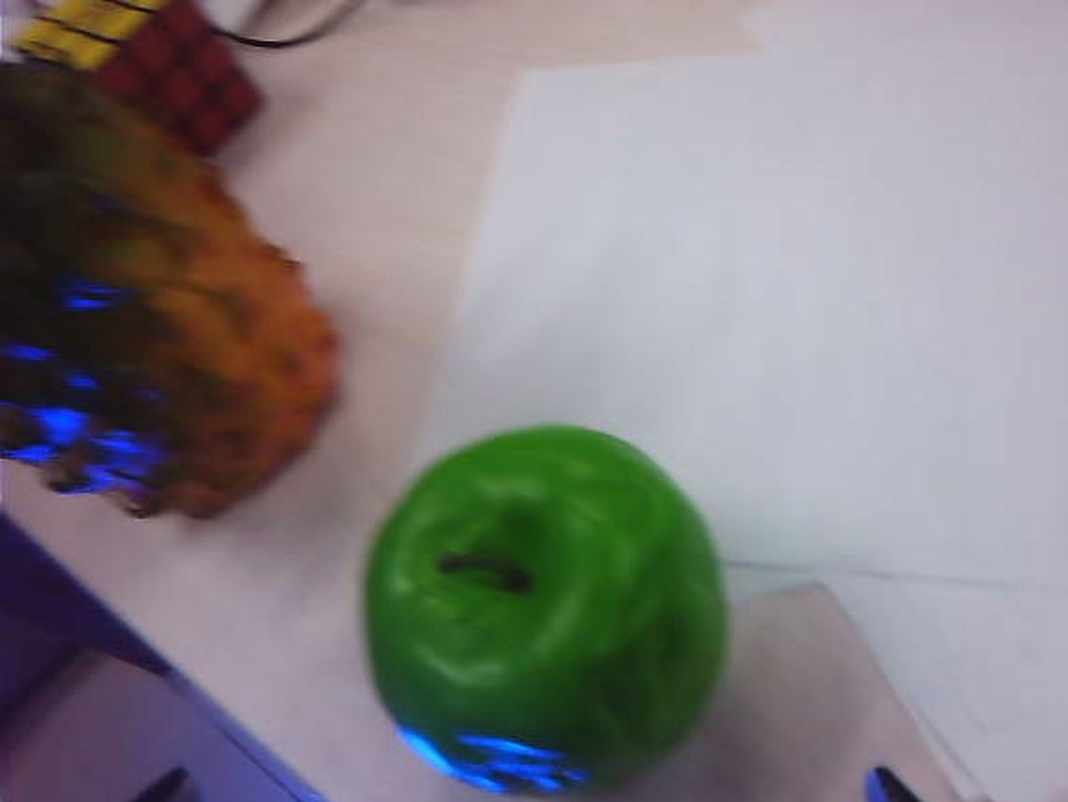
width of the apple at [544, 602] in scene = 7.5 cm.
distance camera to the pineapple at [169, 358] = 21.5 cm.
